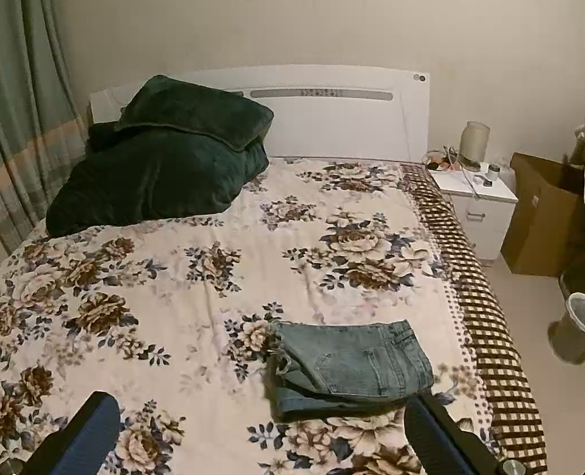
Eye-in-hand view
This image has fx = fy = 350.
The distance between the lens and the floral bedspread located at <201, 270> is three feet.
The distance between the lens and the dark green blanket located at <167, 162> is four feet.
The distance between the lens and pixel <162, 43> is five feet.
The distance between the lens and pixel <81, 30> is five feet.
